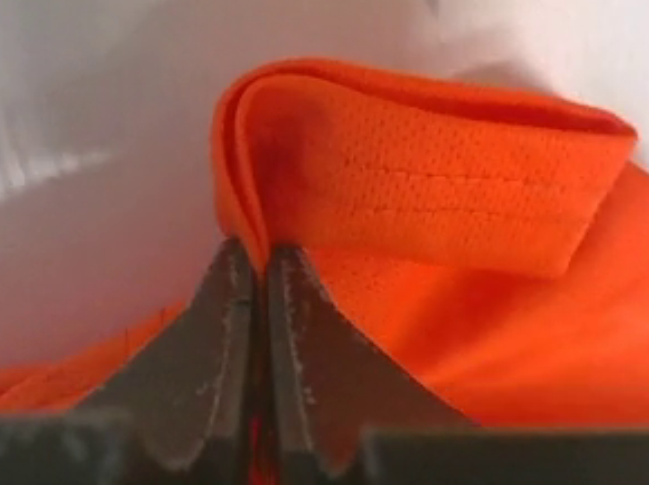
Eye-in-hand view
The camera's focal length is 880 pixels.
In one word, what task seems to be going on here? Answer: Folding
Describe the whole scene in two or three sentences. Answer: Two dark, worn-looking gripper jaws come in from the bottom of the view and hold a fold of orange cloth between their tips. The cloth has a fine mesh texture and two rows of stitching along the folded band, and more of it spreads out below and to the right. Behind it is a pale, slightly shiny surface.
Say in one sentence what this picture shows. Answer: A gripper's two dark jaws are pinching a piece of bright orange fabric over a pale surface.
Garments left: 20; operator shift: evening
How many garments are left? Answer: 20 garments
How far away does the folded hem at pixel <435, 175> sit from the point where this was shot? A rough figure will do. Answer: around 6 in
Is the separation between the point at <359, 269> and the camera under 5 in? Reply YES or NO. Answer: NO
